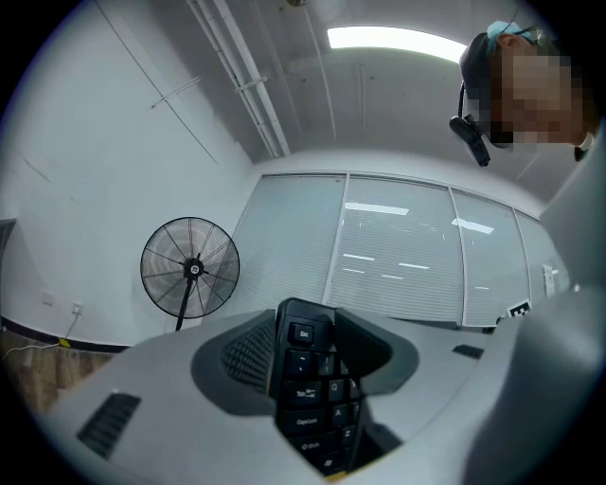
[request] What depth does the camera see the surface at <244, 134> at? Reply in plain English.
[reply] The distance between the lens and the surface at <244, 134> is 155.7 centimeters.
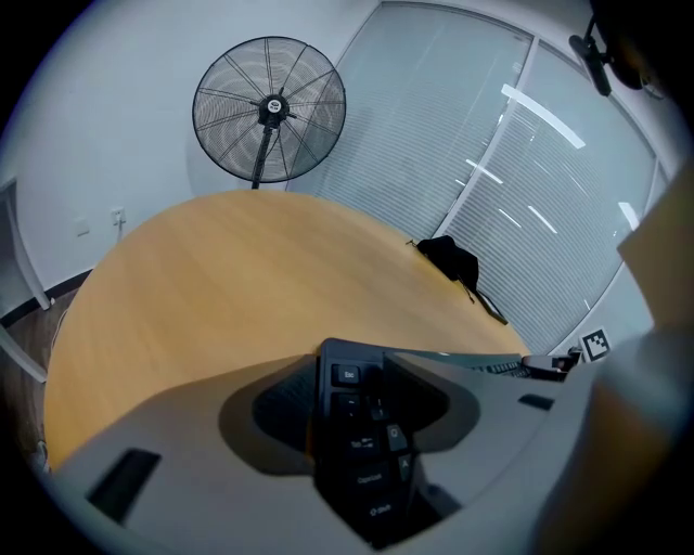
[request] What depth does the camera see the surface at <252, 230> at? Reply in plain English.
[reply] The distance between the lens and the surface at <252, 230> is 21.2 centimeters.
